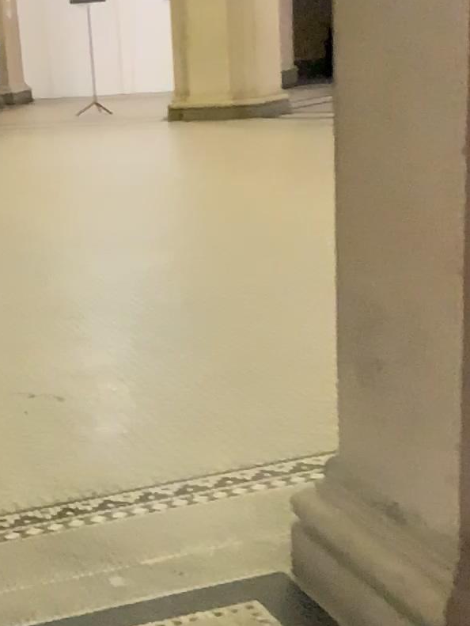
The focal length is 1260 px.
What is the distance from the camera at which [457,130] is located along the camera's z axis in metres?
2.34

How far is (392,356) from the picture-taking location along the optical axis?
8.70 ft

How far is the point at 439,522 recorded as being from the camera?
2.58 m

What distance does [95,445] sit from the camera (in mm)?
4087

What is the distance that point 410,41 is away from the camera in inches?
95.9

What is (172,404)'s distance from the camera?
4.45m

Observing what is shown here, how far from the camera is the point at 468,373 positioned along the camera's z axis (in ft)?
8.04
